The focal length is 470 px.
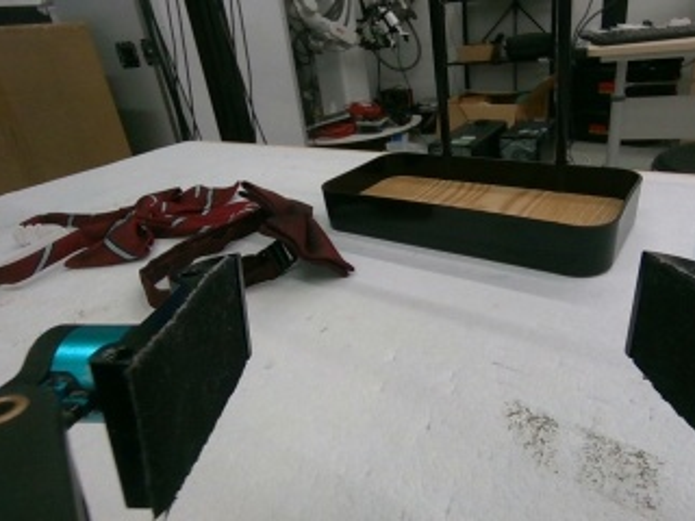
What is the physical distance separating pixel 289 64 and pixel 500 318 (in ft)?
7.97

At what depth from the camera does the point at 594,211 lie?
285mm

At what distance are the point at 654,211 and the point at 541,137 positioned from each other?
1.49 meters

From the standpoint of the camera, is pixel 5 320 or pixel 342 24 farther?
pixel 342 24

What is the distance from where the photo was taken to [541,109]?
7.856 ft

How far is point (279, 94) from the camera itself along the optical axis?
7.850ft

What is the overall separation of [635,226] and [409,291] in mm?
152

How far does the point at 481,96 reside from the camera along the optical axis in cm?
253.4

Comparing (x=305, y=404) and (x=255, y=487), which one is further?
(x=305, y=404)

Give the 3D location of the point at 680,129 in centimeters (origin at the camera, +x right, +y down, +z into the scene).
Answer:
(113.5, -44.8, 150.3)

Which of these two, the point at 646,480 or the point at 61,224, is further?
the point at 61,224

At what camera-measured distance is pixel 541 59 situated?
2.52 m

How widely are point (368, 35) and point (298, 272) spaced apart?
2731mm

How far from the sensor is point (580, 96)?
2.38 meters

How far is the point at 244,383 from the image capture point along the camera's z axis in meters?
0.21

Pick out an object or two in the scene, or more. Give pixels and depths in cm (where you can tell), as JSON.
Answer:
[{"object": "black tray", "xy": [472, 233], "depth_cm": 26.7}, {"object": "dark maroon tie", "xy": [276, 233]}, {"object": "maroon striped bow tie", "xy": [133, 233]}]

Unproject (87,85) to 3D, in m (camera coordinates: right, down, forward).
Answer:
(-0.913, -0.619, 1.742)

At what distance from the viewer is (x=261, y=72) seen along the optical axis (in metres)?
2.27
